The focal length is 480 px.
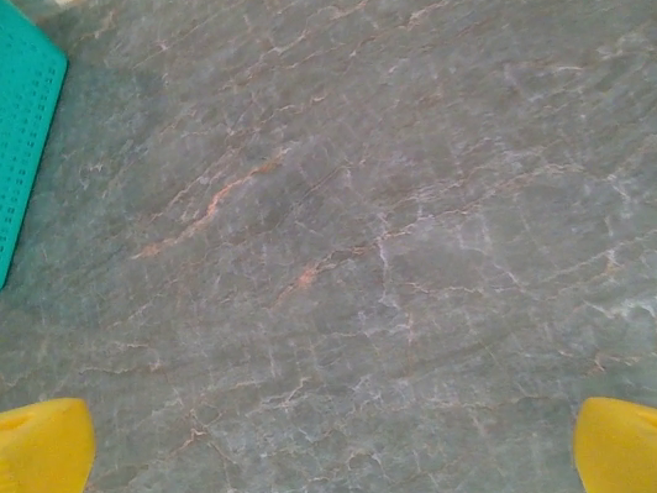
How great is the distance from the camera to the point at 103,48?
0.523m

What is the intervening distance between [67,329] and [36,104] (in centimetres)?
24.3

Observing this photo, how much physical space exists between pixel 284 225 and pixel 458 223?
0.435 ft

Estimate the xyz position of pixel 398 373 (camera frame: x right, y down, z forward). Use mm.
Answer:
(45, 82, 311)

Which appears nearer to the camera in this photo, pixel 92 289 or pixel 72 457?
pixel 72 457

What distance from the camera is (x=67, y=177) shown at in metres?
0.510

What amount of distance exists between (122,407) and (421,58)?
372 millimetres

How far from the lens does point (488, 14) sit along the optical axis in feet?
1.071

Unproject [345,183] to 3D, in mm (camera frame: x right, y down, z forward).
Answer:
(12, -46, 354)

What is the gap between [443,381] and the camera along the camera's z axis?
0.974 ft

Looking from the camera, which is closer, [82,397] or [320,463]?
[320,463]

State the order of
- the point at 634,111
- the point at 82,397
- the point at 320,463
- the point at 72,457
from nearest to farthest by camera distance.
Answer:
1. the point at 72,457
2. the point at 634,111
3. the point at 320,463
4. the point at 82,397

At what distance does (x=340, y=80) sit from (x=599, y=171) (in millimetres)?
195

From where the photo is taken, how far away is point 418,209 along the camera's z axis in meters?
0.324

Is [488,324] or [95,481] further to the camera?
[95,481]

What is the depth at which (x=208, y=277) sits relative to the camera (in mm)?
397

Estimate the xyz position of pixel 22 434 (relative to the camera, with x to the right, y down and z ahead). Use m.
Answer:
(-0.048, 0.030, 0.076)

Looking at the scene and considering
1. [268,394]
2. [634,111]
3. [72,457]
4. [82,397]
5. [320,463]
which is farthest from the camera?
[82,397]

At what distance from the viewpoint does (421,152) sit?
331 mm

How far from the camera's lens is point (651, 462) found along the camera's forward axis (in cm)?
7.3

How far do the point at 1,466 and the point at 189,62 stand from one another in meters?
0.444

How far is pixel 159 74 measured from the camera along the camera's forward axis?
47.1cm

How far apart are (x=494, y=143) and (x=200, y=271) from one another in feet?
0.813
